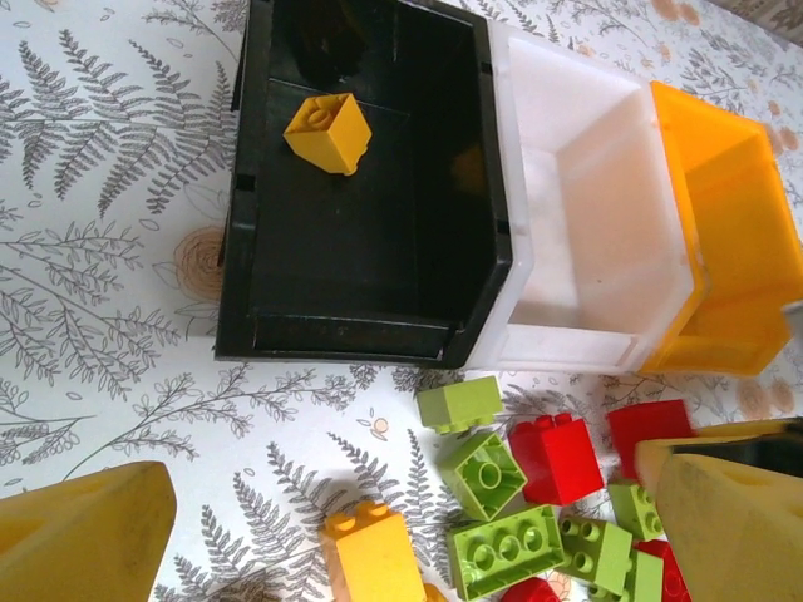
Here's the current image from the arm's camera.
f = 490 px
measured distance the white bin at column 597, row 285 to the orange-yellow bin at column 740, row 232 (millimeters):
133
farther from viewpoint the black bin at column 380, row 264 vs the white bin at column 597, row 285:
white bin
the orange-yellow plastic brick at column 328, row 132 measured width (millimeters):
42
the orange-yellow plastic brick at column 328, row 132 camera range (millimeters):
255
